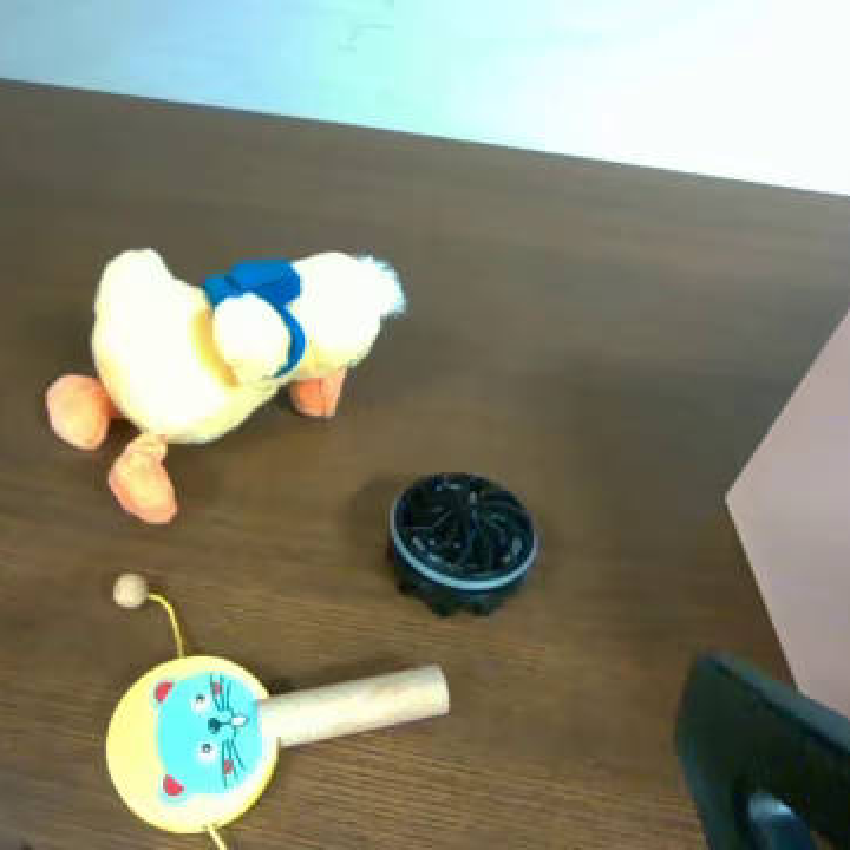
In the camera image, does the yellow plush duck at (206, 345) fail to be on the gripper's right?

yes

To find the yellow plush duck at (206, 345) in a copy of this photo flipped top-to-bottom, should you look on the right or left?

left

